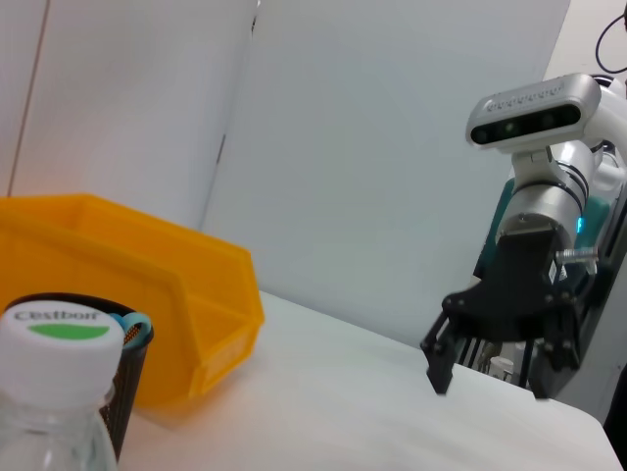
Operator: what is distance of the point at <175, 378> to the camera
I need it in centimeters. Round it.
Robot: Somewhere near 45 centimeters.
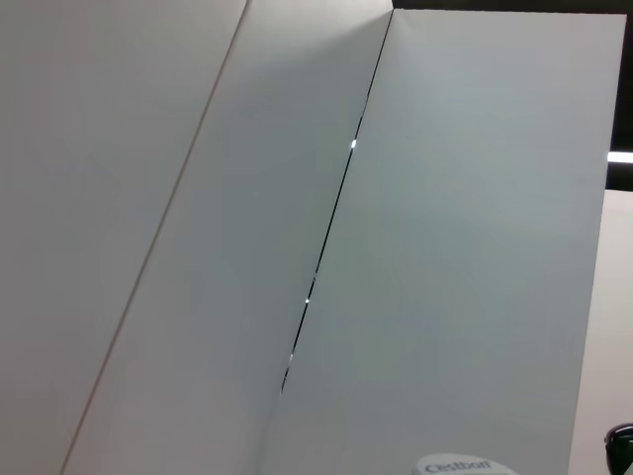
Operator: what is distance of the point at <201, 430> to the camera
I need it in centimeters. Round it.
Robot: Somewhere near 71 centimeters.
